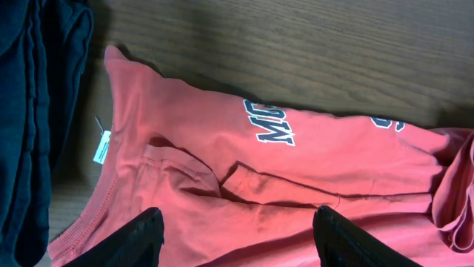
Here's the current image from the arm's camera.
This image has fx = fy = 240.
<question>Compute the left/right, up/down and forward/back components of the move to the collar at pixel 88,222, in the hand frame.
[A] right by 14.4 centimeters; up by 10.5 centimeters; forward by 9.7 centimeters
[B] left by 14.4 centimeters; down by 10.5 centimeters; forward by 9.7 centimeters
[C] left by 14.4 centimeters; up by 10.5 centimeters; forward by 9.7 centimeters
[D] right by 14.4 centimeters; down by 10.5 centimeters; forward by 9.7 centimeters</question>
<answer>[B] left by 14.4 centimeters; down by 10.5 centimeters; forward by 9.7 centimeters</answer>
